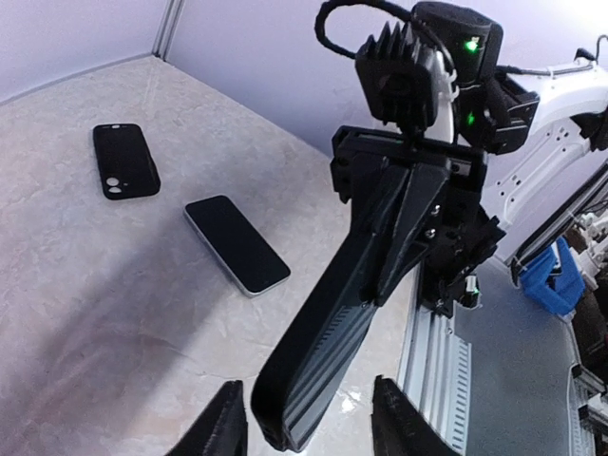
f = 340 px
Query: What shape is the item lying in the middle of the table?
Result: a flat rounded rectangle
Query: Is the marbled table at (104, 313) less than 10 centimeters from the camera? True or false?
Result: False
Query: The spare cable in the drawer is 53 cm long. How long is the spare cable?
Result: 53 cm
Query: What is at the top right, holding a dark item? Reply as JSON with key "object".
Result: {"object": "robot arm with a gripper"}
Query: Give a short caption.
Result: Robot gripper holding a dark slab over a table
